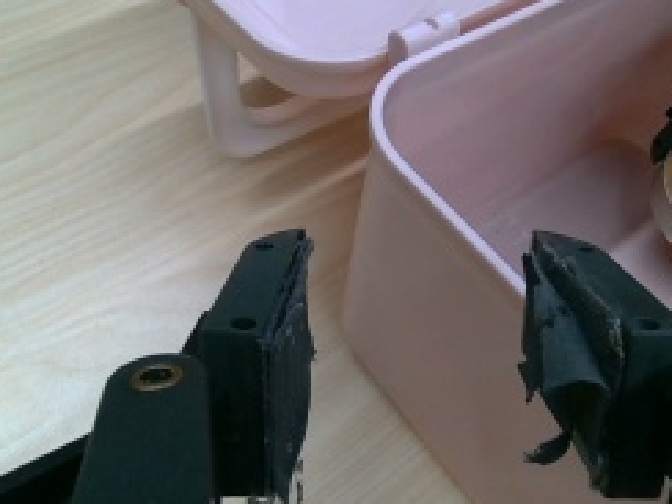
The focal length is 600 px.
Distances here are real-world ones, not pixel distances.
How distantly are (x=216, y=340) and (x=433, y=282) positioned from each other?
88 mm

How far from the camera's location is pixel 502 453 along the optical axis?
6.82 inches

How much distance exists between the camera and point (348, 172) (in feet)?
0.975

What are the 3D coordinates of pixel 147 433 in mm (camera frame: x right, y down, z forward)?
(-20, 19, 63)

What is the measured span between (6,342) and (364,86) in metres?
0.172

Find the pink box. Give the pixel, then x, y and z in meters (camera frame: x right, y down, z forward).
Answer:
(433, 263), at (0.025, 0.003, 0.149)

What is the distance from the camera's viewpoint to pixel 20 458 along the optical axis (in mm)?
218

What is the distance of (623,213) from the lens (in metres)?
0.296

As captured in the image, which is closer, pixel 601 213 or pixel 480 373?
pixel 480 373

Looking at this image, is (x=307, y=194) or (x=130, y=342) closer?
(x=130, y=342)

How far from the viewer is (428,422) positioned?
21.0cm

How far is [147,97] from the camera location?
1.019 feet

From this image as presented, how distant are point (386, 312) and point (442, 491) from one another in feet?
0.263

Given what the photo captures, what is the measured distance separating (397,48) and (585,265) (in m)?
0.096

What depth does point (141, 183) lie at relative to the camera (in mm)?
283

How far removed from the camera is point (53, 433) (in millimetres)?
223

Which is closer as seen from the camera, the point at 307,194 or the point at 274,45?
the point at 274,45

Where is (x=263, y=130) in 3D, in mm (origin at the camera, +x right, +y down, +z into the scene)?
(-31, -53, 264)
